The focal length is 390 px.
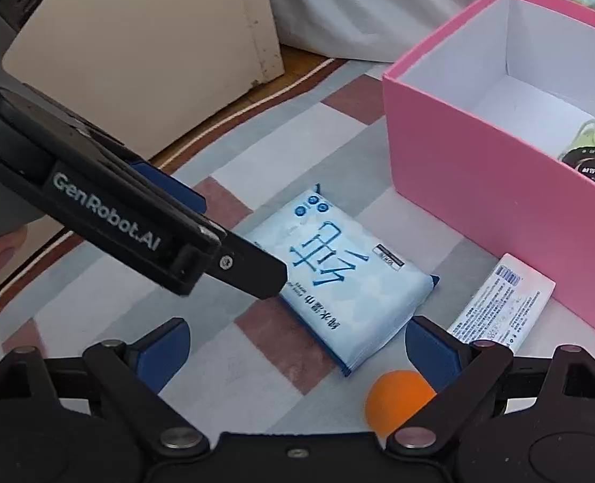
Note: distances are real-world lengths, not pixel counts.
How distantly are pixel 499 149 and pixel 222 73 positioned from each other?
0.977 feet

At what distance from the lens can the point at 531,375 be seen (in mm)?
79

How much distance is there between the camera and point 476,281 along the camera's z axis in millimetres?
247

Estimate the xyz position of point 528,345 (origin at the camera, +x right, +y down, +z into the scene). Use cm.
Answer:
(14.6, 6.6, 21.4)

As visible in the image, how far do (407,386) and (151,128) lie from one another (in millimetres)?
320

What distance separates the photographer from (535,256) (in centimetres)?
21.6

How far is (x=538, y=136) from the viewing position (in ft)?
0.968

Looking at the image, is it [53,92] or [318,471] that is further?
[53,92]

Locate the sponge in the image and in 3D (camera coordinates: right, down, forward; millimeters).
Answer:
[393, 400], at (49, 81, 186)

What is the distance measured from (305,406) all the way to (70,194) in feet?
0.591

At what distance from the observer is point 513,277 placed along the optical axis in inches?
8.68

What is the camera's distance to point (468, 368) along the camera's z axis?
78 millimetres

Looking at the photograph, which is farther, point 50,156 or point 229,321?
point 229,321

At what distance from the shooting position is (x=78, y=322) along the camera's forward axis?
0.908 feet

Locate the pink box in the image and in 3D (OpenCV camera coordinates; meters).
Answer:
[540, 237], at (0.142, -0.001, 0.201)

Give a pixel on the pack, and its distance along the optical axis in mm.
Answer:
(343, 285), 242 mm

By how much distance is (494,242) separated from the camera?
0.242 metres

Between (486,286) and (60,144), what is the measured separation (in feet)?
0.747

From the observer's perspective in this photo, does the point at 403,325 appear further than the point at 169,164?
No

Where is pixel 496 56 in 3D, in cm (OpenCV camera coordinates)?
(18.7, -17.3, 31.0)
